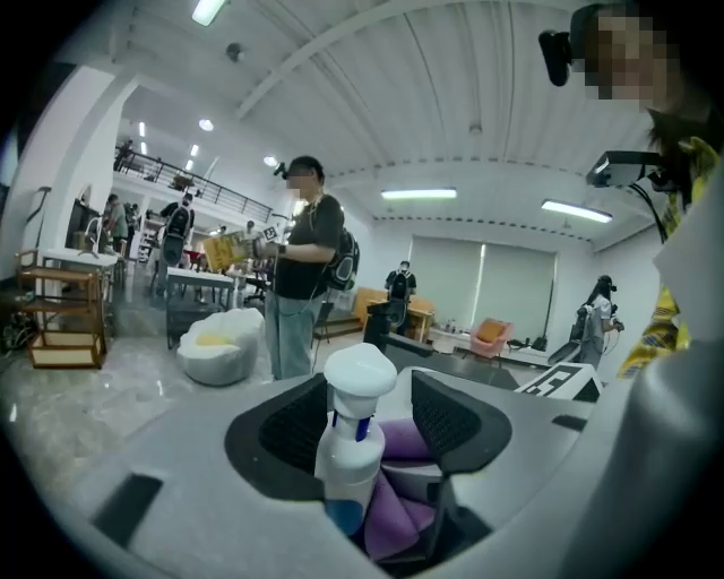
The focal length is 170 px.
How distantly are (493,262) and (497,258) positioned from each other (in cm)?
14.0

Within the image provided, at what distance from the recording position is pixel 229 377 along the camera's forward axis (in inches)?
40.11

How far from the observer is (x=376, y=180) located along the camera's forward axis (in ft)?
8.315

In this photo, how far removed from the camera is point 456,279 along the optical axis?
3.818m

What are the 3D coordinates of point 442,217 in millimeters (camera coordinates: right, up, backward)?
(1745, 1712, -3697)

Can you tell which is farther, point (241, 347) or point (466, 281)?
point (466, 281)

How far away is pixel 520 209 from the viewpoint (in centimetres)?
237.1

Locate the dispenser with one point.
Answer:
(353,447)

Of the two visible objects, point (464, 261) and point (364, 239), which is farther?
point (364, 239)

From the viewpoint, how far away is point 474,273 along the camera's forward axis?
3.635m

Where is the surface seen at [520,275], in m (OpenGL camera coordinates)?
(3.441, 0.330, -3.129)

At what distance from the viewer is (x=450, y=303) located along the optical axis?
12.540ft

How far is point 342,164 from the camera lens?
98.35 inches

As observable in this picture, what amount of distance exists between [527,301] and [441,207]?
2851 mm

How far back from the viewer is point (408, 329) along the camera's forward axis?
135.87 inches

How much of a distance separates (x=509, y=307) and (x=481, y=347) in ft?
4.778

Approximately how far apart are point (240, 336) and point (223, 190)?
7773mm

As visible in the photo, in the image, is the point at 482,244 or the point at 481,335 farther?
the point at 482,244
